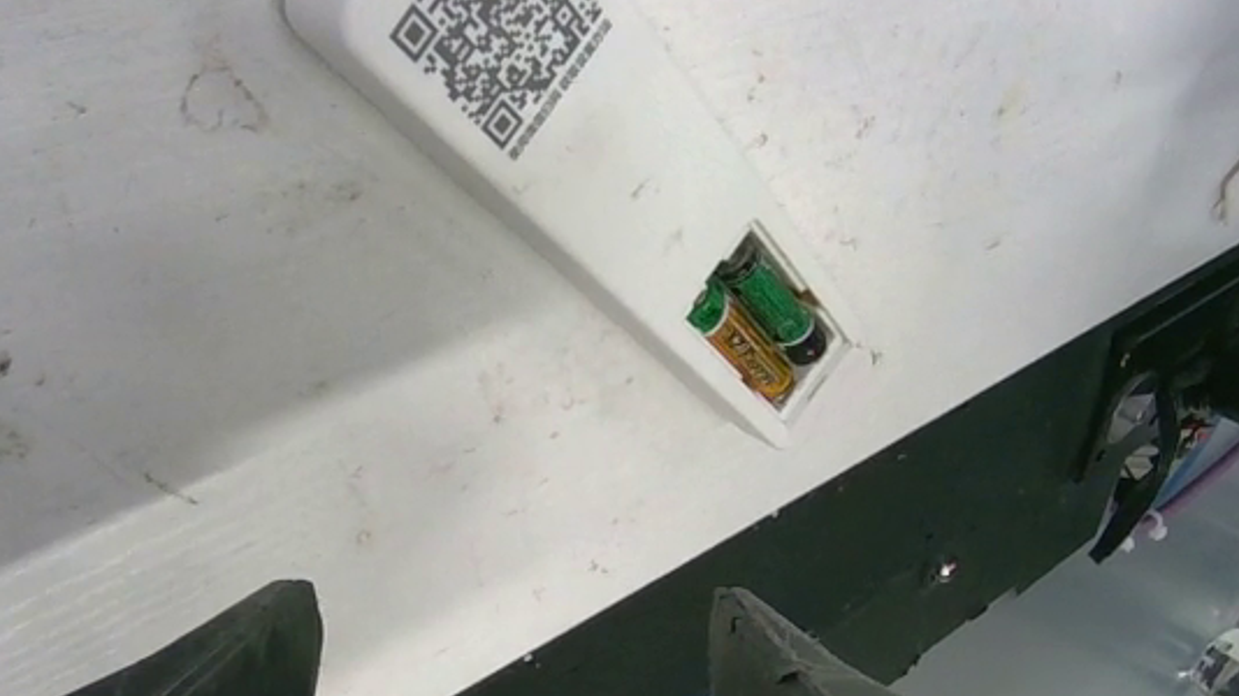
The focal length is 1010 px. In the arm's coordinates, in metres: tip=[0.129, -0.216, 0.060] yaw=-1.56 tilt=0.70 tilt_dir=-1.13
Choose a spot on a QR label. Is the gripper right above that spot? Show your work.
QR label: pixel (500, 29)
Spot straight below the gripper: (342, 442)
Offset right in the picture: about 0.022 m
Offset up in the picture: about 0.072 m
Picture right, in the arm's axes = (cos(yaw), sin(yaw)) = (cos(-1.56), sin(-1.56)) = (0.011, -1.000)
Picture up, in the arm's axes = (-sin(yaw), cos(yaw)) = (1.000, 0.011)
Move = offset right * picture right + offset up * picture up = 0.022 * (0.011, -1.000) + 0.072 * (1.000, 0.011) = (0.072, -0.021) m
Target = tip + move = (0.129, -0.216) + (0.072, -0.021) = (0.201, -0.237) m
Length of the move = sqrt(0.072^2 + (-0.021)^2) = 0.075 m
Lined up (within 0.02 m)? 0.075 >= 0.02, so no
